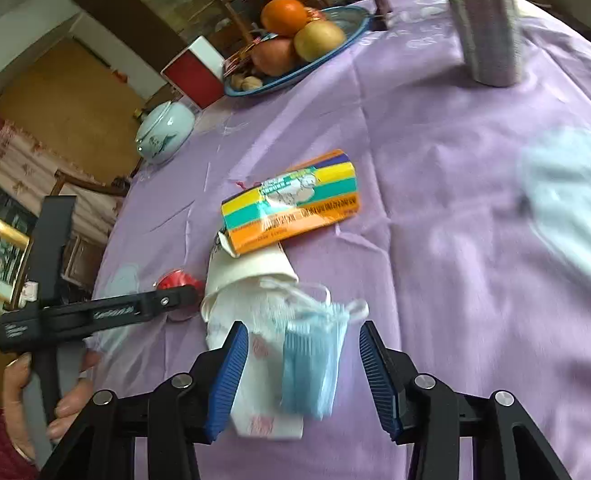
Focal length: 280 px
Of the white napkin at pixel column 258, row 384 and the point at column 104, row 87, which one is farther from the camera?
The point at column 104, row 87

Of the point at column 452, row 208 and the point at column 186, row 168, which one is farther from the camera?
The point at column 186, row 168

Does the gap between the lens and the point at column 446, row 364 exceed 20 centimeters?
No

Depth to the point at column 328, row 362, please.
Approx. 14.4 centimeters

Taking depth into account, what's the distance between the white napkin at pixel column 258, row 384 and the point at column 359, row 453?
Approx. 8.8 centimeters

